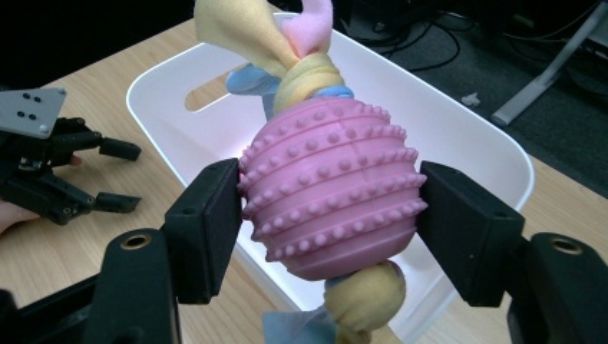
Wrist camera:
Q: If I'm looking through this camera, how far away is the pink studded rubber ball at column 331, row 192? (in metres) No need to be exact.
A: About 0.08 metres.
Q: Depth to the point at column 580, row 88, please. (in metres) No need to be exact.
A: About 1.45 metres.
Q: Which is farther away in this picture, the point at column 286, row 197 or the point at column 195, row 121?
A: The point at column 195, row 121.
Q: What depth would a depth sensor at the camera report for the point at column 344, row 260? (in metres) No need to be exact.
A: About 0.08 metres.
Q: How far is the point at column 323, row 23 from me, looking through this camera? (in metres) No need to be exact.
A: About 0.10 metres.
Q: Next: the point at column 544, row 113 or the point at column 35, row 264, which is closer to the camera?
A: The point at column 35, row 264.
Q: how far the point at column 195, row 121 from the pink studded rubber ball at column 331, row 192
(in metres) No need to be exact.
A: About 0.26 metres.
